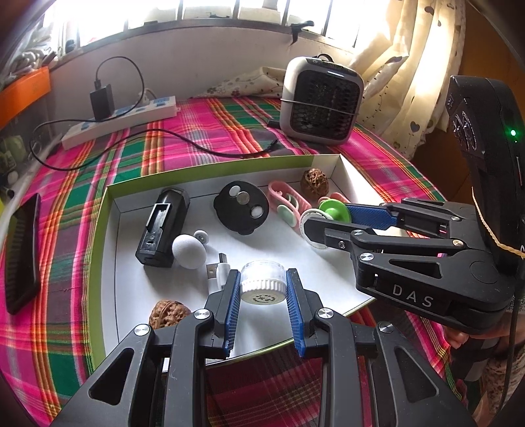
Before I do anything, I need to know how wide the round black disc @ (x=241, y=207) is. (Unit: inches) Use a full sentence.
The true width of the round black disc @ (x=241, y=207) is 1.8 in.
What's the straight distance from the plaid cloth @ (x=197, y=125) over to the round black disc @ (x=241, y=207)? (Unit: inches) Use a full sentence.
Going straight from the plaid cloth @ (x=197, y=125) to the round black disc @ (x=241, y=207) covers 8.5 in.
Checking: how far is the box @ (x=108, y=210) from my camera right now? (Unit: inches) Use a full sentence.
Seen from the camera, the box @ (x=108, y=210) lies at a depth of 5.2 in.
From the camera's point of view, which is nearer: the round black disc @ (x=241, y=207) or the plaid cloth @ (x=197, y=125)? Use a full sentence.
Between the round black disc @ (x=241, y=207) and the plaid cloth @ (x=197, y=125), the one closer to the camera is the round black disc.
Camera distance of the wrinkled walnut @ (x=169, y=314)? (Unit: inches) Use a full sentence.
The distance between the camera and the wrinkled walnut @ (x=169, y=314) comes out to 3.7 in.
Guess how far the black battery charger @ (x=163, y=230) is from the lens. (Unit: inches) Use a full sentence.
Measured from the camera, the black battery charger @ (x=163, y=230) is 5.2 in away.
